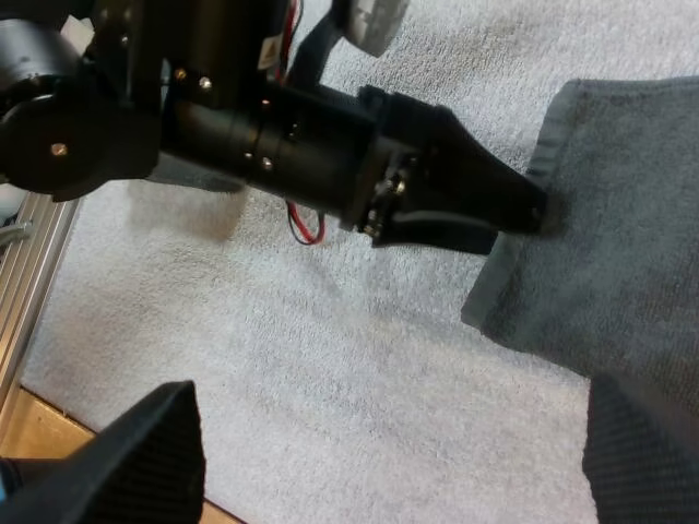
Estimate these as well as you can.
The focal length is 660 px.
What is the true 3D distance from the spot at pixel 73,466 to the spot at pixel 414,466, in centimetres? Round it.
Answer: 33
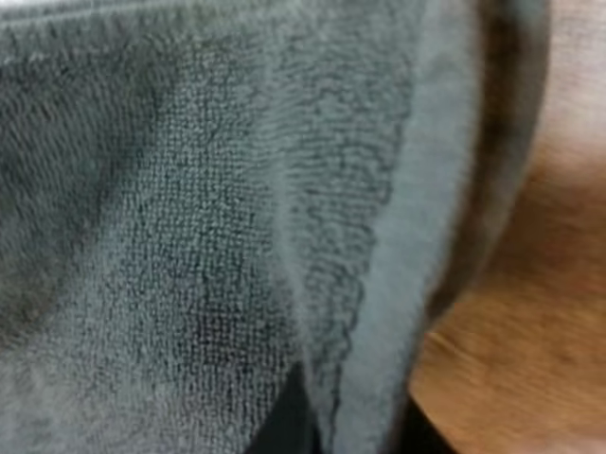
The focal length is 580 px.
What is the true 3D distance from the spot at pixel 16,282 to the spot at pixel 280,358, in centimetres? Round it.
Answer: 8
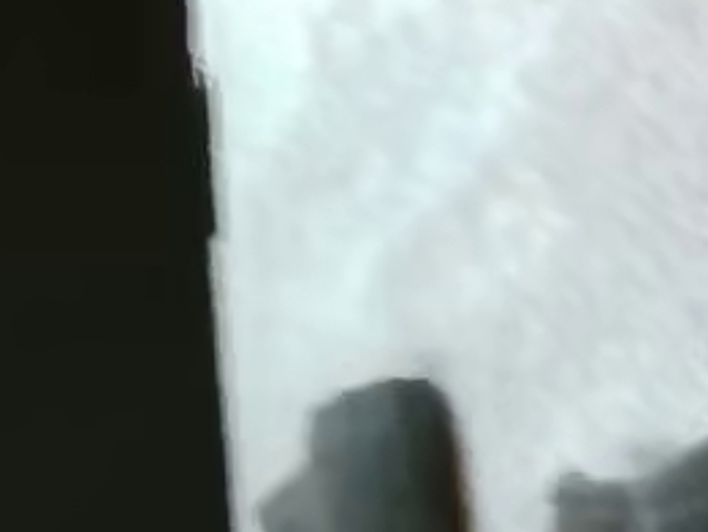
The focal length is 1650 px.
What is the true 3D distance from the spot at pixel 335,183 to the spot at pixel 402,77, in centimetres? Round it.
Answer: 6
